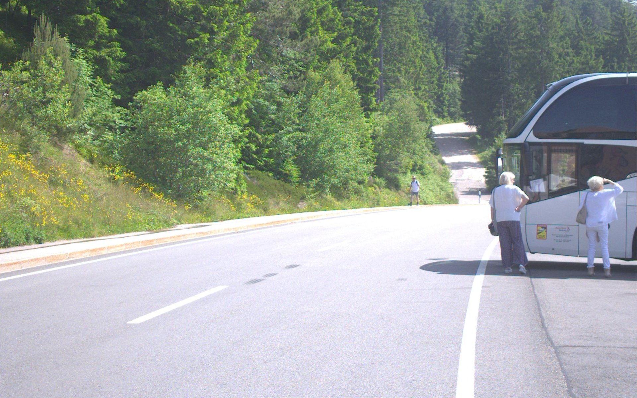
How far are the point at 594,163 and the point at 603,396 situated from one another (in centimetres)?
1164

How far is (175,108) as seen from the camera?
1550 inches

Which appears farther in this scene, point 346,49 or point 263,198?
point 346,49

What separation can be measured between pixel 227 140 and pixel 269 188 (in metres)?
11.6

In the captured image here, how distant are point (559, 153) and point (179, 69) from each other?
25.9 metres

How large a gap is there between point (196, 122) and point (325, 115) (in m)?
20.3

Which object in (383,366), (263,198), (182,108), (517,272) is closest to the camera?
(383,366)

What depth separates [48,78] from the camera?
3192 cm

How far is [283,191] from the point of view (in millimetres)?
51893

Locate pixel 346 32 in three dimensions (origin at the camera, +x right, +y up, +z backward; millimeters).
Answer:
(1897, 10003, -70402)

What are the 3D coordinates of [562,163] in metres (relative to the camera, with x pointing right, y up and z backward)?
(4.20, 0.54, -19.39)

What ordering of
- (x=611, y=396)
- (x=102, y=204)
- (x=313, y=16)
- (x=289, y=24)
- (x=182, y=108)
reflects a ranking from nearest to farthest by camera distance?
(x=611, y=396), (x=102, y=204), (x=182, y=108), (x=289, y=24), (x=313, y=16)

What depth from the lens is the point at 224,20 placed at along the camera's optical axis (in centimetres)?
4579

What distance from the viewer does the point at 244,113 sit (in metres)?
46.8

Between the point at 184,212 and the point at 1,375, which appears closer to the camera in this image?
the point at 1,375

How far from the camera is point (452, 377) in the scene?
8.78m

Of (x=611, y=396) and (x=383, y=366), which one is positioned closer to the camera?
(x=611, y=396)

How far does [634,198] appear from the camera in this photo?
19.1 meters

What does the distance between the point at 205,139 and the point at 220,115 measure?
0.93 metres

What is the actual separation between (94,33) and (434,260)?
2532 cm

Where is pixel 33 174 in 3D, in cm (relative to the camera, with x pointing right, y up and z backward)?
(-700, 49, -2810)

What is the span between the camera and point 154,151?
39.8 metres

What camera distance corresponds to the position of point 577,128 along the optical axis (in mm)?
19328
